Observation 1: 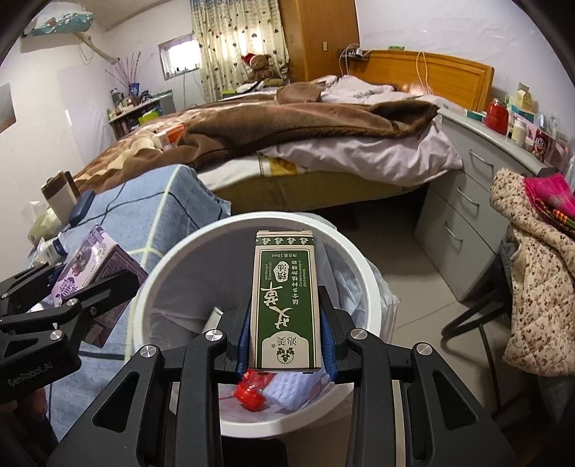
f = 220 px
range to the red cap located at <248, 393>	17.3 cm
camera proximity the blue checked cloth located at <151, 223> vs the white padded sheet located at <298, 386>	The white padded sheet
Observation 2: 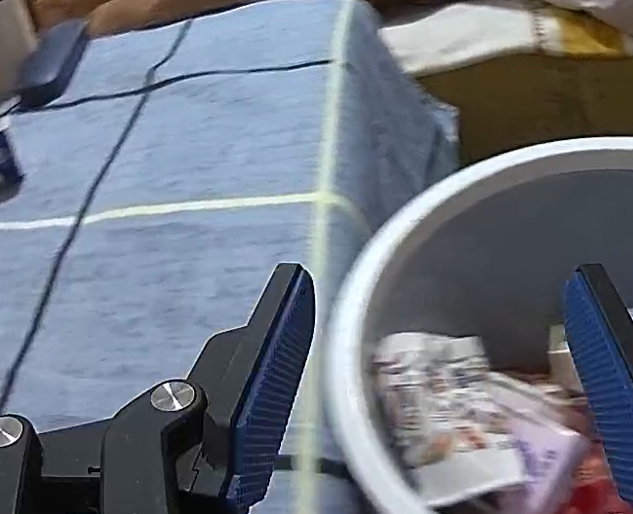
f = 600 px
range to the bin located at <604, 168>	28.3 cm
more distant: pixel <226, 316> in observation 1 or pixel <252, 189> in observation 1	Pixel <252, 189> in observation 1
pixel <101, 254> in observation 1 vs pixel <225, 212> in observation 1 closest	Pixel <101, 254> in observation 1
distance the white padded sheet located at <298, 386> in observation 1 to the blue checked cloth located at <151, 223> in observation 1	30.0 cm
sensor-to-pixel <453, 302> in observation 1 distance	60.9 cm
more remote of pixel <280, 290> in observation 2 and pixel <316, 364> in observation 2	Pixel <316, 364> in observation 2
